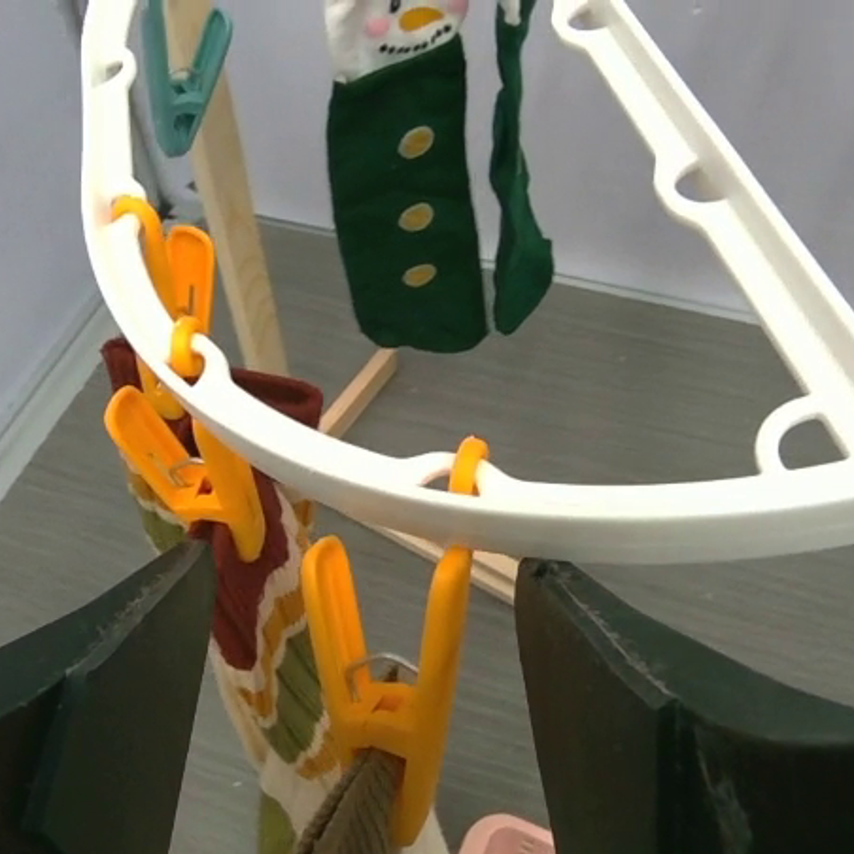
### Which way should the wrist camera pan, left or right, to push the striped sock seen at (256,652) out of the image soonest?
right

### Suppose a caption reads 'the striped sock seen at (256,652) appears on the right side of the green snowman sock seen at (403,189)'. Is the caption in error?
yes

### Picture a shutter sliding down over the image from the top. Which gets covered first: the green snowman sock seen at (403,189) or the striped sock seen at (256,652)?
the green snowman sock

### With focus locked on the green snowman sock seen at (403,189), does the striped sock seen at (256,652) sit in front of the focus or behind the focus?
in front of the focus

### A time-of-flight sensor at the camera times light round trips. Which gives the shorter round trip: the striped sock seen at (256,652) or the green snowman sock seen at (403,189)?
the striped sock

